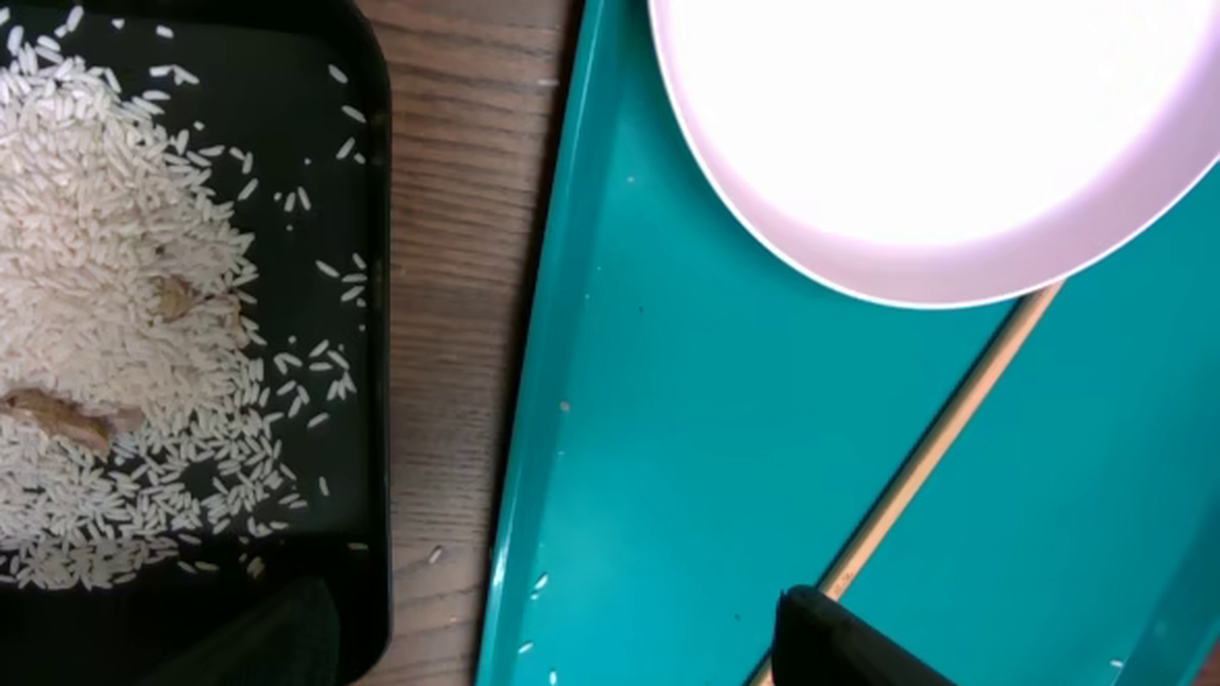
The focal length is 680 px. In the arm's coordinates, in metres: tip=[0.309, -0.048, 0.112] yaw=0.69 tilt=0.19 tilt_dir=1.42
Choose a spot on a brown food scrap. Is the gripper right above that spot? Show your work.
Brown food scrap: pixel (28, 405)
Going straight down, the gripper lands at: (499, 358)
Gap right in the image ≈ -0.131 m
Gap up in the image ≈ -0.007 m
Image right, in the arm's axes = (cos(yaw), sin(yaw)) = (cos(0.69), sin(0.69)) = (0.771, 0.637)
Image up, in the arm's axes = (-sin(yaw), cos(yaw)) = (-0.637, 0.771)
Move = gap right × image right + gap up × image up = -0.131 × (0.771, 0.637) + (-0.007) × (-0.637, 0.771) = (-0.097, -0.089) m
Goal = tip + move = (0.309, -0.048) + (-0.097, -0.089) = (0.212, -0.137) m
Length of the move = √((-0.097)² + (-0.089)²) = 0.132 m
Lined up (within 0.02 m)? 0.132 ≥ 0.02, so no
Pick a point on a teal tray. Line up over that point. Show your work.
Teal tray: pixel (733, 392)
Going straight down, the gripper lands at: (499, 358)
Gap right in the image ≈ 0.076 m
Gap up in the image ≈ -0.013 m
Image right, in the arm's axes = (cos(yaw), sin(yaw)) = (cos(0.69), sin(0.69)) = (0.771, 0.637)
Image up, in the arm's axes = (-sin(yaw), cos(yaw)) = (-0.637, 0.771)
Move = gap right × image right + gap up × image up = 0.076 × (0.771, 0.637) + (-0.013) × (-0.637, 0.771) = (0.067, 0.038) m
Goal = tip + move = (0.309, -0.048) + (0.067, 0.038) = (0.376, -0.010) m
Length of the move = √(0.067² + 0.038²) = 0.077 m
Lined up already (within 0.02 m)? 0.077 ≥ 0.02, so no
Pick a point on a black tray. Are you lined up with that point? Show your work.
Black tray: pixel (5, 649)
Going straight down, the gripper lands at: (499, 358)
Gap right in the image ≈ -0.147 m
Gap up in the image ≈ -0.079 m
Image right, in the arm's axes = (cos(yaw), sin(yaw)) = (cos(0.69), sin(0.69)) = (0.771, 0.637)
Image up, in the arm's axes = (-sin(yaw), cos(yaw)) = (-0.637, 0.771)
Move = gap right × image right + gap up × image up = -0.147 × (0.771, 0.637) + (-0.079) × (-0.637, 0.771) = (-0.063, -0.155) m
Goal = tip + move = (0.309, -0.048) + (-0.063, -0.155) = (0.246, -0.203) m
Length of the move = √((-0.063)² + (-0.155)²) = 0.167 m
Lined up (within 0.02 m)? 0.167 ≥ 0.02, so no
